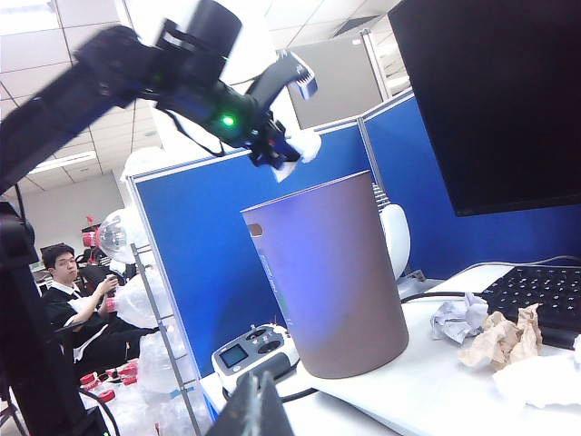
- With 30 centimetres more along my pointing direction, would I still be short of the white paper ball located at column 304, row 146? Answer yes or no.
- yes
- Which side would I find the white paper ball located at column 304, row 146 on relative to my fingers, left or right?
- right
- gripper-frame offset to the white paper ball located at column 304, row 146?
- right 1.1 centimetres; down 11.5 centimetres; forward 42.7 centimetres
